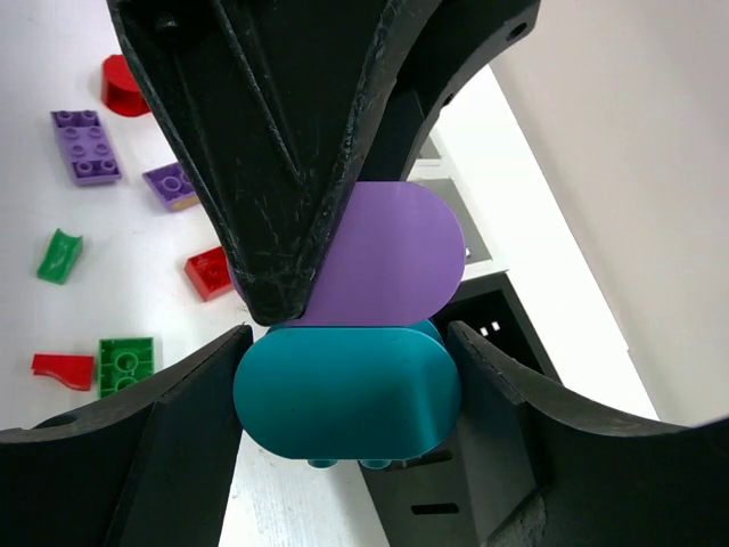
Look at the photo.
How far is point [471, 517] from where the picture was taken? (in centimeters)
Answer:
Approx. 25.9 centimeters
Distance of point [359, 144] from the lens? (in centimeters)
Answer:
Approx. 10.2 centimeters
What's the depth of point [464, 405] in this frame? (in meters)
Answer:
Approx. 0.123 meters
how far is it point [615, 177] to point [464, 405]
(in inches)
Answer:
Approx. 25.7 inches
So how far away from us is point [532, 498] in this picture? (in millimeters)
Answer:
Approx. 73 millimeters
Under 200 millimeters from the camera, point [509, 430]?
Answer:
Yes
